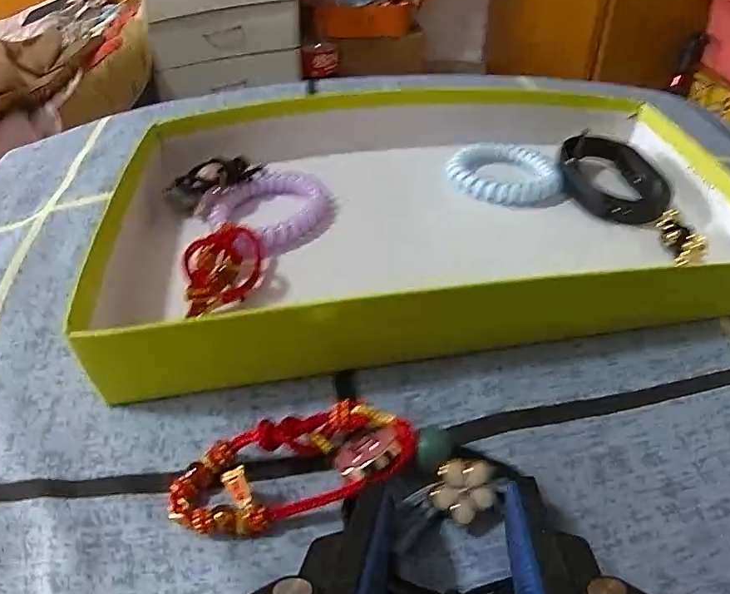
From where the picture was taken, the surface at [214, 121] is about 24.1 centimeters away.
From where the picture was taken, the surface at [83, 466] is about 13.5 centimeters away.
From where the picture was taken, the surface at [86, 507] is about 12.5 centimeters away.
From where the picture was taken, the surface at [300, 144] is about 25.4 centimeters away.
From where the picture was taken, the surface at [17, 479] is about 13.0 centimeters away.
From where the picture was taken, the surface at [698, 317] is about 16.7 centimeters away.
